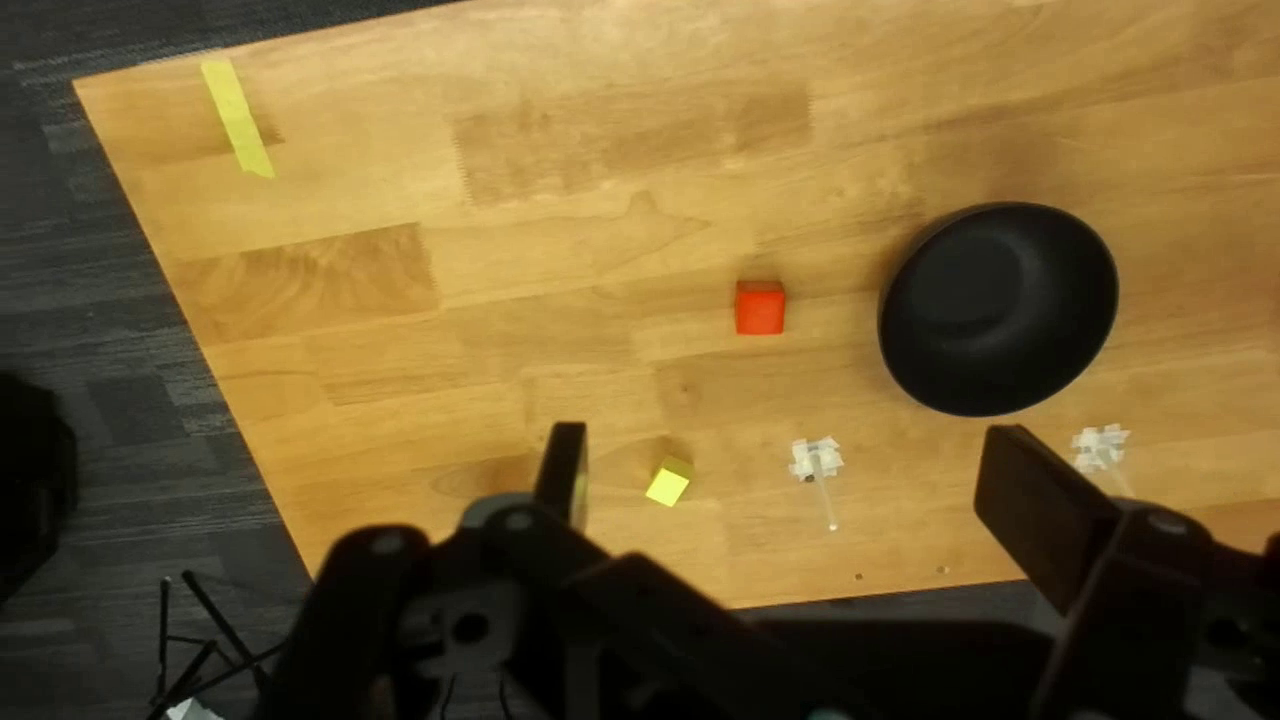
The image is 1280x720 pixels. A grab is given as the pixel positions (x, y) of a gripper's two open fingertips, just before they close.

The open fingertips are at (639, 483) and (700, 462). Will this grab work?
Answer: Yes

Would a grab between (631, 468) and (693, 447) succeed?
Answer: No

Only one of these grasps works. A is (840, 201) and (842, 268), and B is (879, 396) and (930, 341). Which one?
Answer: B

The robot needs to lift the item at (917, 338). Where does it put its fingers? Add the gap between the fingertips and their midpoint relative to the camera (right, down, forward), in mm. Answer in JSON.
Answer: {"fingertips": [[999, 255], [1034, 177]], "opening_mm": 60, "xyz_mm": [273, -108, 537]}

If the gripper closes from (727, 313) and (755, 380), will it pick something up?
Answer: No

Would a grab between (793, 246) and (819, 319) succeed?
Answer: No

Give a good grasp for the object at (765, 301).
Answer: [[724, 304], [793, 302]]

